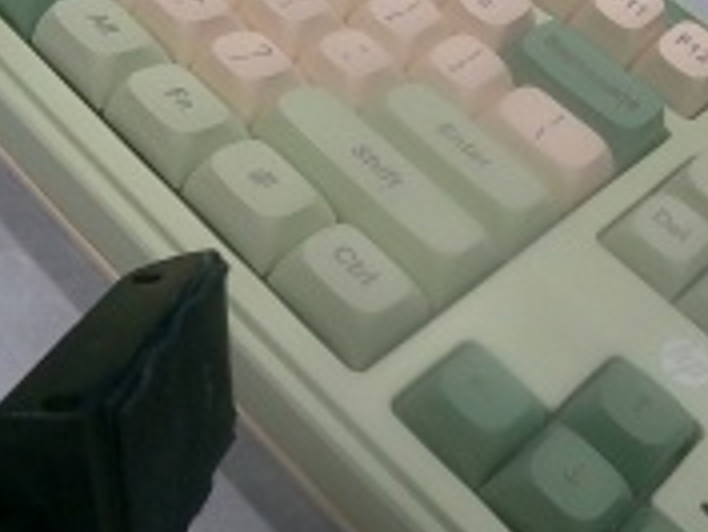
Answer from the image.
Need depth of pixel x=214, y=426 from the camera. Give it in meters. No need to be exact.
That's 0.09m.
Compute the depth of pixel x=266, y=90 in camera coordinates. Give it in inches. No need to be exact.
It's about 7in away.
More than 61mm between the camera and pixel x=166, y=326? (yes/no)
yes
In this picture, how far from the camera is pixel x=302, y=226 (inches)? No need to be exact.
It's 6in away.
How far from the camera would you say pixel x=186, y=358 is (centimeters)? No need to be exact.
8cm.
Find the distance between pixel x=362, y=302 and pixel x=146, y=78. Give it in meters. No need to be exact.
0.06m
